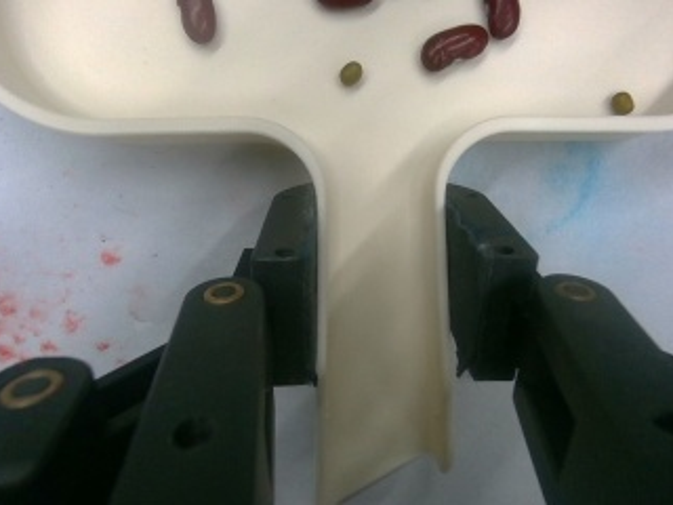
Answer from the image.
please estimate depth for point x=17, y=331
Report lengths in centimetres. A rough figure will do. 11 centimetres
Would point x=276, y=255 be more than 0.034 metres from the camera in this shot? Yes
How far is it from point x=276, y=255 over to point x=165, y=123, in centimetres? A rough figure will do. 4 centimetres
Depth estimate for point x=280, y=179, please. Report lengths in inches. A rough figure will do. 4 inches
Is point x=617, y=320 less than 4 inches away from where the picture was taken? Yes
